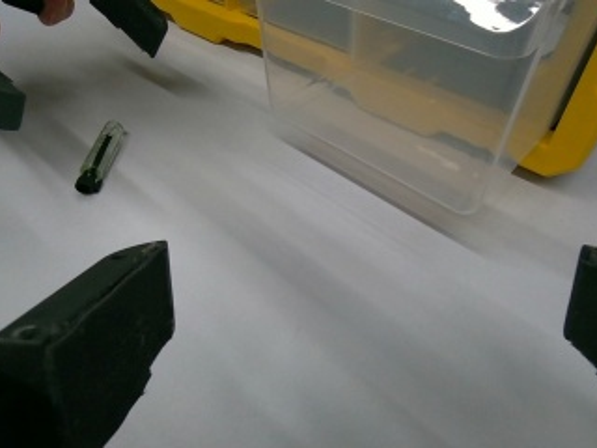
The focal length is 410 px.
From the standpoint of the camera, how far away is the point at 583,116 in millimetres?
164

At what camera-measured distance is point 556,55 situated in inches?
5.78

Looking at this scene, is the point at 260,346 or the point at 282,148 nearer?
the point at 260,346

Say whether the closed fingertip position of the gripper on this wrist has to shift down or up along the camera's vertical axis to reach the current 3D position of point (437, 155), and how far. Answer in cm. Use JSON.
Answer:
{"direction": "up", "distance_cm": 3.3}

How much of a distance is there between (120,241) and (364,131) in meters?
0.119

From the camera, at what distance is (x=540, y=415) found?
126mm

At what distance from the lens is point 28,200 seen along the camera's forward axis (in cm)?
20.8

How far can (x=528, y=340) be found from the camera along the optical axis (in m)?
0.143

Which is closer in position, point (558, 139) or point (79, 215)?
point (558, 139)

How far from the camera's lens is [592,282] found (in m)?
0.079

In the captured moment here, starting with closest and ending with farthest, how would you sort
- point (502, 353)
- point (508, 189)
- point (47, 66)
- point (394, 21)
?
point (394, 21), point (502, 353), point (508, 189), point (47, 66)

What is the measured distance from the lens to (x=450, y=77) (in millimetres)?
131

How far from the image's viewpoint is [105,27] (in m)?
0.355

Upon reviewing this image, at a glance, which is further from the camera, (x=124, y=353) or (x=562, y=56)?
(x=562, y=56)

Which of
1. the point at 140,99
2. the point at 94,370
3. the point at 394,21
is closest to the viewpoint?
the point at 94,370

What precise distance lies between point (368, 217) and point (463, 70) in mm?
81

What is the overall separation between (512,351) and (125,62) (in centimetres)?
31.2

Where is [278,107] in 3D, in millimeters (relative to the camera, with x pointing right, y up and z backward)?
(-9, 58, -204)

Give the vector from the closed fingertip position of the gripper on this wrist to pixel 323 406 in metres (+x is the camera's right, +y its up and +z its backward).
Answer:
(-0.009, -0.054, -0.022)

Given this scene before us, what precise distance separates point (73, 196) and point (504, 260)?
0.674 ft

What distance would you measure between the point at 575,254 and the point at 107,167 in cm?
22.9

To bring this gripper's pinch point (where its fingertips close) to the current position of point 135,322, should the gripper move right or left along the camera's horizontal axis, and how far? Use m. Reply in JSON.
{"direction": "left", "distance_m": 0.047}

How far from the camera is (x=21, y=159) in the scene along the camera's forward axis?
0.761 ft

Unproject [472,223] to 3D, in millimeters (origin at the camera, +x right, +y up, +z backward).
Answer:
(82, 0, -183)

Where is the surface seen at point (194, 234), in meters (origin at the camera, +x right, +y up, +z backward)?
(-0.046, -0.005, -0.188)

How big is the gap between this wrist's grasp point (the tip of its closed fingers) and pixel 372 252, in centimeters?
6.6

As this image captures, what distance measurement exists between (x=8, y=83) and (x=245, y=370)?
0.139 m
